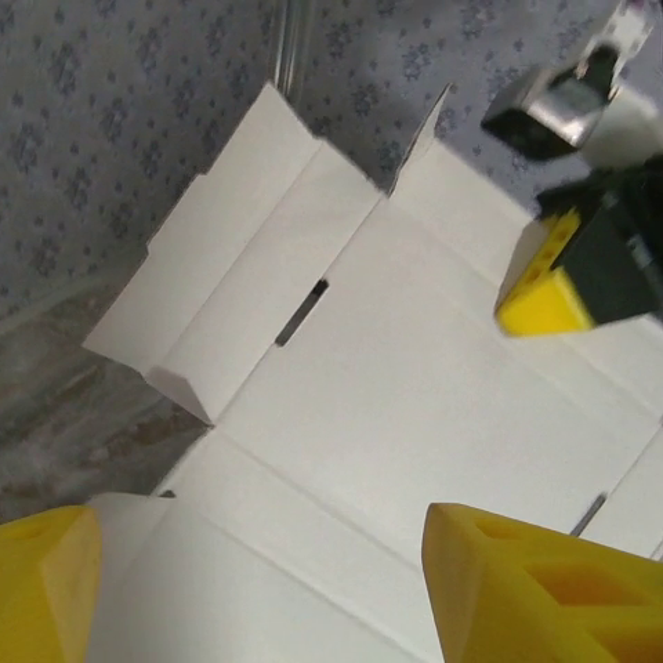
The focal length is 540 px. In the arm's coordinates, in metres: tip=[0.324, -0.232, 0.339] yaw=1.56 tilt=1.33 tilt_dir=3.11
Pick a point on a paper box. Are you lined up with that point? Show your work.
Paper box: at (305, 304)
Spot straight below the gripper: below the image
Gap right in the image: about 0.027 m
Gap up in the image: about 0.159 m
Image right, in the arm's axes = (cos(yaw), sin(yaw)) = (cos(1.56), sin(1.56)) = (0.011, 1.000)
Image up, in the arm's axes = (-sin(yaw), cos(yaw)) = (-1.000, 0.011)
Move = gap right * image right + gap up * image up = 0.027 * (0.011, 1.000) + 0.159 * (-1.000, 0.011) = (-0.159, 0.029) m
Goal = tip + move = (0.324, -0.232) + (-0.159, 0.029) = (0.165, -0.203) m
Length of the move = sqrt((-0.159)^2 + 0.029^2) = 0.162 m
Lined up (within 0.02 m)? 0.162 >= 0.02, so no
